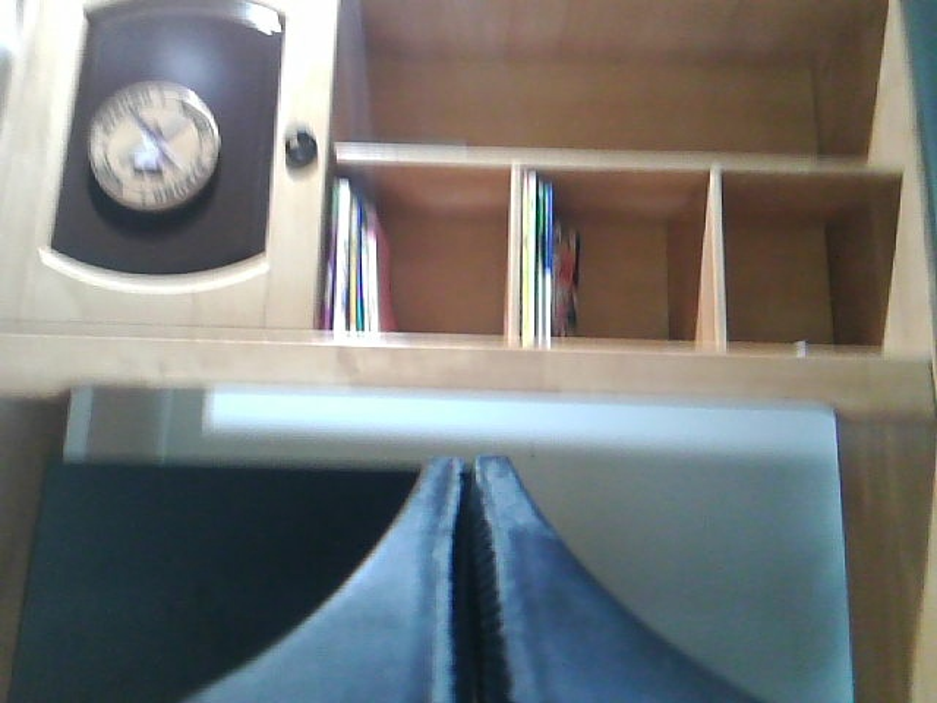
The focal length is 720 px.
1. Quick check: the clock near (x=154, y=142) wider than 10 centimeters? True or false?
True
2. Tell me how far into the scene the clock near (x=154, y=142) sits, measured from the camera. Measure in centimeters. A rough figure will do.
About 75 centimeters
